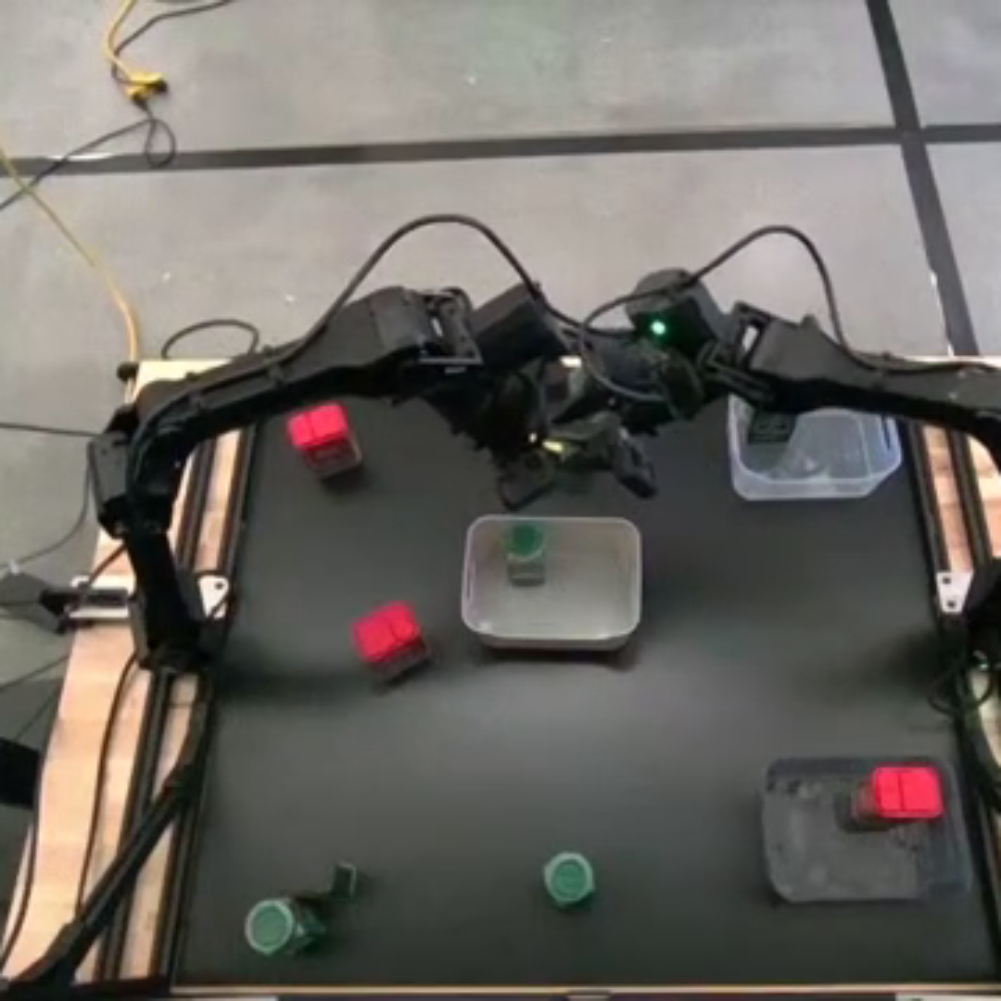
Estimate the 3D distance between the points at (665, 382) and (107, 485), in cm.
48.3
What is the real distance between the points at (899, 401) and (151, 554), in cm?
66.1
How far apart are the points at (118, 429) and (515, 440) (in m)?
0.334
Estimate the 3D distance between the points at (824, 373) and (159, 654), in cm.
72.1
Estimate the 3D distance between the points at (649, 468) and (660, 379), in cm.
8.5
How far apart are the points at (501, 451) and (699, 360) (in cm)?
20.1
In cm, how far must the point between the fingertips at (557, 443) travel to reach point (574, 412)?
3.8
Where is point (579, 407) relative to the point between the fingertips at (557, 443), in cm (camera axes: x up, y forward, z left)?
3.8, 0.4, -2.3
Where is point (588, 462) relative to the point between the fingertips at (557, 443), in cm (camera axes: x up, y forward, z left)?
-2.2, -4.9, -3.1
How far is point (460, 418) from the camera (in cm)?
76.9
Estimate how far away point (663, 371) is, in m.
0.839
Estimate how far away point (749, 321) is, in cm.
80.1
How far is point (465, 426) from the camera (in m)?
0.784
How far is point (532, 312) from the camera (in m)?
0.701
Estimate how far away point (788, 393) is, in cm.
76.3
